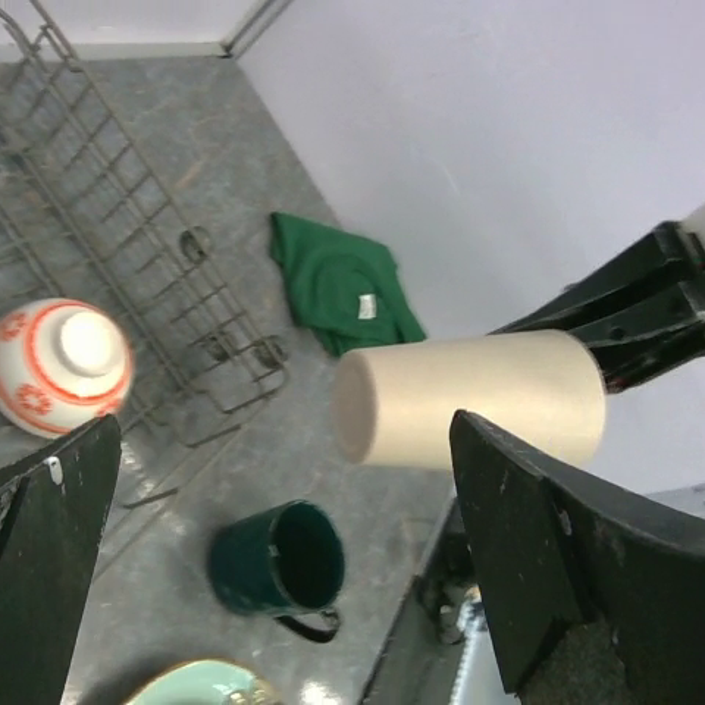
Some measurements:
**Question:** In pixel coordinates with the origin at the top-left and y increasing downward, which has the larger y value: the tall beige cup or the glossy dark green mug?
**Answer:** the glossy dark green mug

**Question:** A horizontal line sweeps down the photo from the top edge. Which of the tall beige cup or the glossy dark green mug does it touch first?
**Answer:** the tall beige cup

**Question:** A hand sweeping in sideways from the left side of the frame would come level with which one first, the tall beige cup or the glossy dark green mug?
**Answer:** the glossy dark green mug

**Question:** Suppose the glossy dark green mug got nudged directly away from the tall beige cup. Would it move to the left or right in the image?
**Answer:** left

**Question:** Swinging the camera to the right, is the red-and-white patterned bowl at <58, 370> lost from view later or earlier than the middle of the current shot?
**Answer:** earlier

